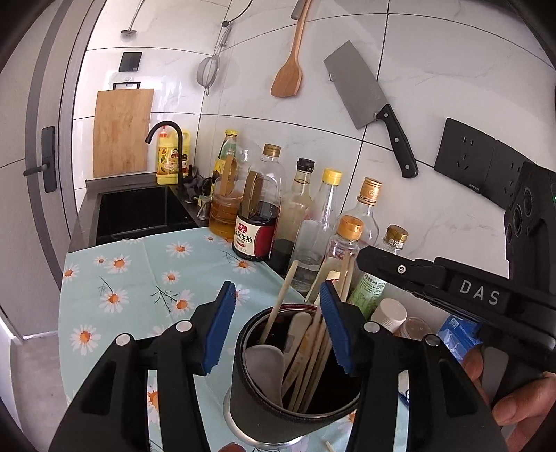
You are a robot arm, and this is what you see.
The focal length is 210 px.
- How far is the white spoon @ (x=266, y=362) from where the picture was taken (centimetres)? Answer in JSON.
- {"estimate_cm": 14.7}
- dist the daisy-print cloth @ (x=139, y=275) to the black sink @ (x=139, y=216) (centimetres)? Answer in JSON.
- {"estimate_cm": 56.0}
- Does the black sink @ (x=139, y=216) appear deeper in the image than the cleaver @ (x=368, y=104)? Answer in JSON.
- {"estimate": true}
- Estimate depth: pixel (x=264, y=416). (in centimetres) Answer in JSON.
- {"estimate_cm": 10.3}
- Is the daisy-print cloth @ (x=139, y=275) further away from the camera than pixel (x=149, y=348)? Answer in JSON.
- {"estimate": true}
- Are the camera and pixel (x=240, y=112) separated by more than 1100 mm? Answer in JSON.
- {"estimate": false}
